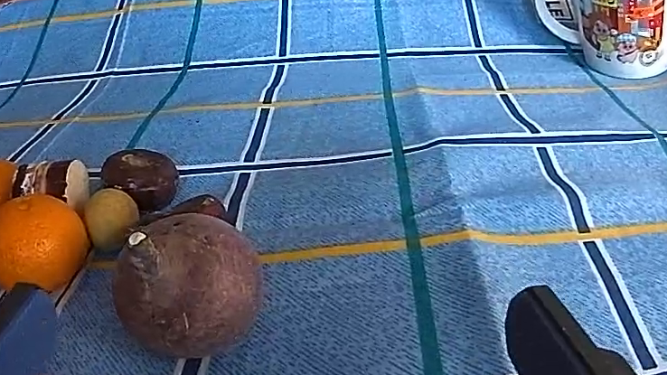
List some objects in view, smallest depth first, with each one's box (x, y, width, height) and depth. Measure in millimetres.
dark purple vegetable: [112, 213, 150, 145], 158 mm
small brown potato: [83, 188, 57, 64], 230 mm
dark purple vegetable: [101, 149, 78, 63], 256 mm

